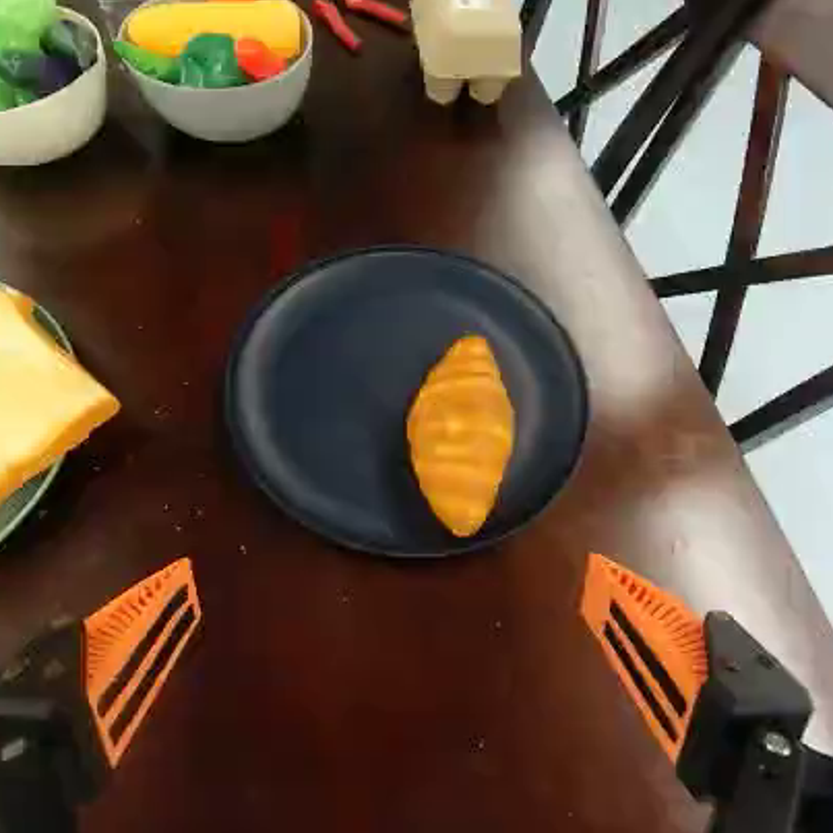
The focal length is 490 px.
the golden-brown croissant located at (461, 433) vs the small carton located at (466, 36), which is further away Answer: The small carton.
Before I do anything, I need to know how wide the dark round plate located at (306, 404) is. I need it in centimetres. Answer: 25.6 cm.
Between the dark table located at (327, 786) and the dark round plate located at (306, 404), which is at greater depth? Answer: The dark round plate.
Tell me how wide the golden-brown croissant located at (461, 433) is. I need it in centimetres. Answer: 6.8 cm.
